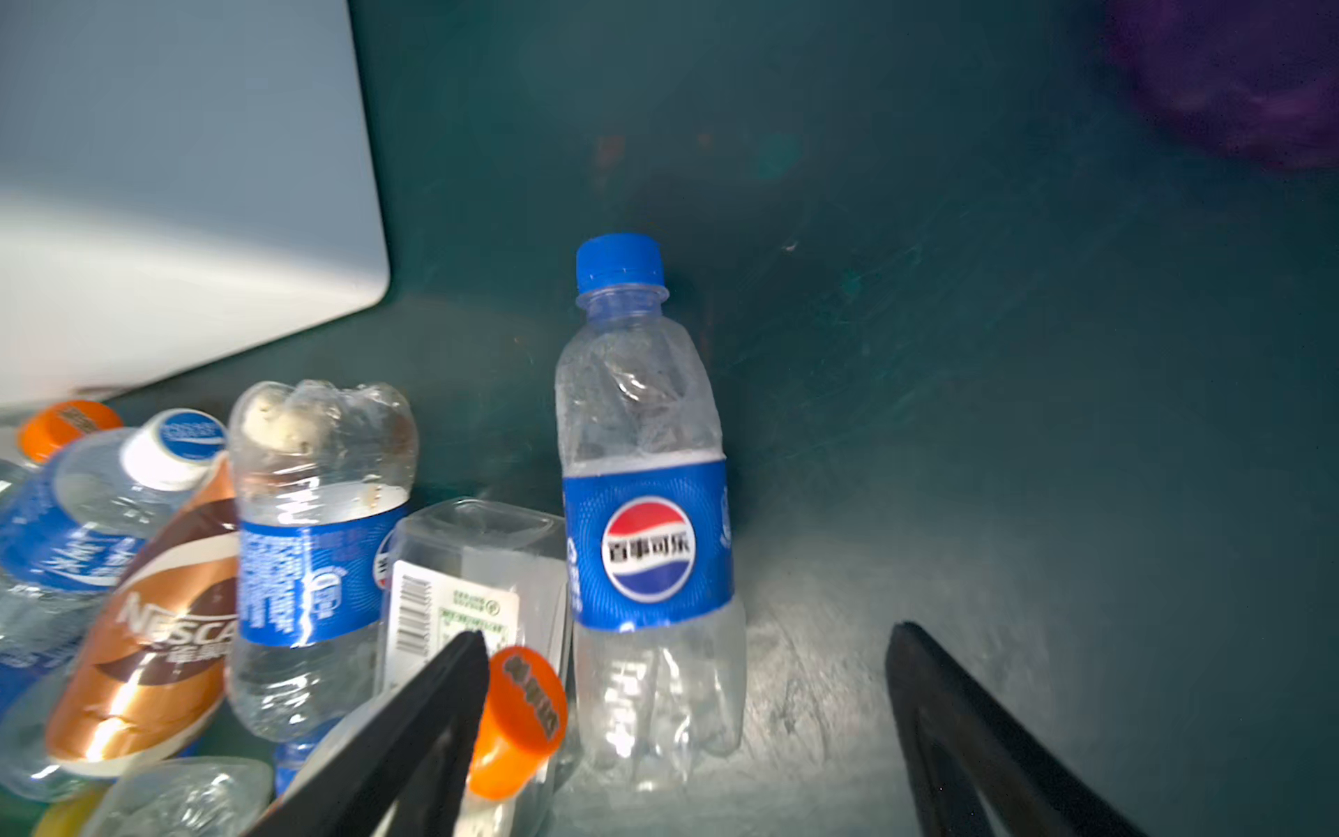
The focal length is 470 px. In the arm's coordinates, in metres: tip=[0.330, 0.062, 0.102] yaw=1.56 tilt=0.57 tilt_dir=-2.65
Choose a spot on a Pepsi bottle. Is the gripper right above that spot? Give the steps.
Pepsi bottle: pixel (653, 536)
Where the gripper would land: (711, 581)
Error right in the picture: about -0.014 m
Error up in the picture: about 0.013 m
Picture right, in the arm's axes = (cos(yaw), sin(yaw)) = (cos(1.56), sin(1.56)) = (0.011, 1.000)
Picture up, in the arm's axes = (-sin(yaw), cos(yaw)) = (-1.000, 0.011)
Move = error right * picture right + error up * picture up = -0.014 * (0.011, 1.000) + 0.013 * (-1.000, 0.011) = (-0.013, -0.014) m
Goal = tip + move = (0.330, 0.062) + (-0.013, -0.014) = (0.317, 0.048) m
Length of the move = sqrt((-0.013)^2 + (-0.014)^2) = 0.019 m
Lined up (within 0.02 m)? 0.019 < 0.02, so yes
